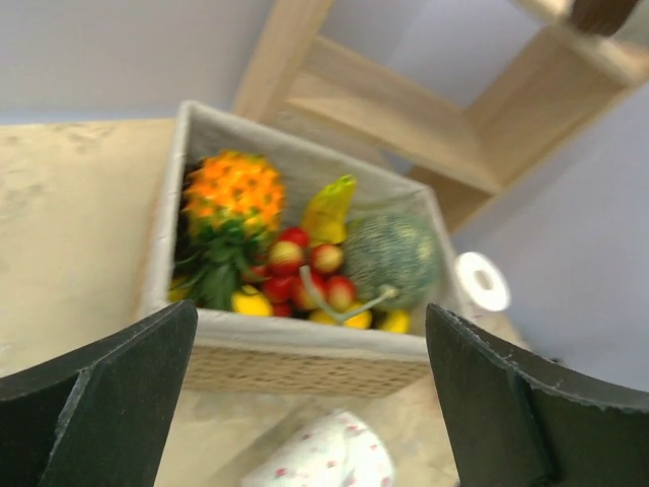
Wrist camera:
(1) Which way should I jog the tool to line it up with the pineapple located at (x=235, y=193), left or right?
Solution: left
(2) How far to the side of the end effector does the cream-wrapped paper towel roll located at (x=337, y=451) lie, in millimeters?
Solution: right: 14 mm
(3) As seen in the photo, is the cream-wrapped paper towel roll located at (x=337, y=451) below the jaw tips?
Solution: yes
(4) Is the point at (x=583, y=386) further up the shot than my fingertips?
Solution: no
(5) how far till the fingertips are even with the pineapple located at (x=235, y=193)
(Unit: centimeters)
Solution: 20.3 cm
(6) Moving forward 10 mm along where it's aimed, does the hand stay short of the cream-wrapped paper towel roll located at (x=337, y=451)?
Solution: yes
